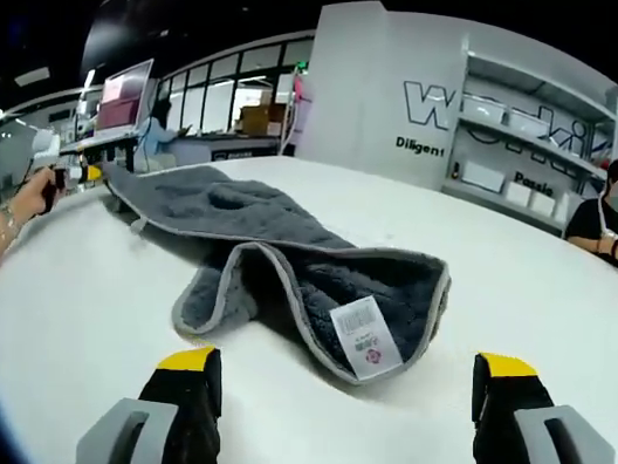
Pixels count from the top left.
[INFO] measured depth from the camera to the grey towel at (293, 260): 0.6 feet
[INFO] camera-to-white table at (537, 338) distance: 0.5 feet
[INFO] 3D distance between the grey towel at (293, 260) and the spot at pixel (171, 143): 8.8 feet
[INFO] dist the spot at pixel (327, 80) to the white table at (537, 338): 9.5 feet
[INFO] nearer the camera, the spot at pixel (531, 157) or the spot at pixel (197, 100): The spot at pixel (531, 157)
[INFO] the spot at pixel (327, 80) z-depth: 7.9 feet
